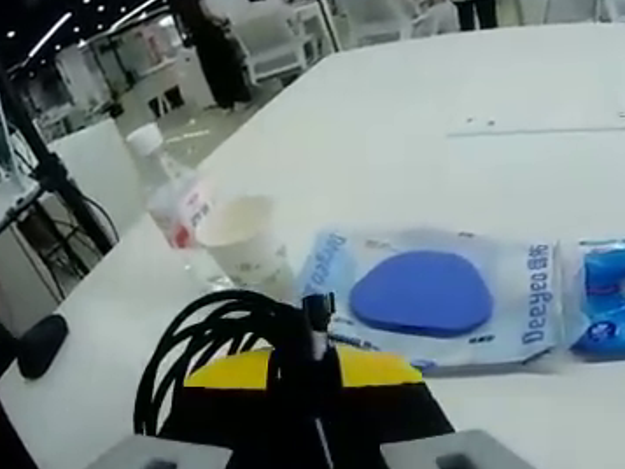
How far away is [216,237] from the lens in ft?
0.974

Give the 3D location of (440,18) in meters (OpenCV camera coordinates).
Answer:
(0.917, -1.489, 2.164)

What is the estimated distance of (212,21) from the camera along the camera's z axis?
10.029 feet

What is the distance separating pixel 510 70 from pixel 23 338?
2.858ft

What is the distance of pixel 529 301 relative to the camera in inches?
8.81

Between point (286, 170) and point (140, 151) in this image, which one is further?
point (286, 170)

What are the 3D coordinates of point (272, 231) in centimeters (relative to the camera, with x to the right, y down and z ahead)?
(-3.3, -0.2, 30.1)

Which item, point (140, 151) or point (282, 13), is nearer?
point (140, 151)

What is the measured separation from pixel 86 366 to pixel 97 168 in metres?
1.765

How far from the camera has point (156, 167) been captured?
0.301m

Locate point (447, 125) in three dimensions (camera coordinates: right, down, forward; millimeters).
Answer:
(190, -149, 479)

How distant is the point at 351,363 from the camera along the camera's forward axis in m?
0.102

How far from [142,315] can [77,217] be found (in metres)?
0.515

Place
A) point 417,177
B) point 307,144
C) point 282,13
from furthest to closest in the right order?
point 282,13, point 307,144, point 417,177

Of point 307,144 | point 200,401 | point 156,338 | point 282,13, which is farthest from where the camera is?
point 282,13

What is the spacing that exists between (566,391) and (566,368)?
1.7cm

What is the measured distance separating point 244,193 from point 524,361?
0.421 metres

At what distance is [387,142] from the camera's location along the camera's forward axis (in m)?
0.496

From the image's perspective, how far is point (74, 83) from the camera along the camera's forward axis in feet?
14.682

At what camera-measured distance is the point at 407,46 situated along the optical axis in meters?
0.874

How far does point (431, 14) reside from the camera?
2113 mm

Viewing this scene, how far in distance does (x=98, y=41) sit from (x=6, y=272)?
485.1 cm

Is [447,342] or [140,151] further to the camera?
[140,151]
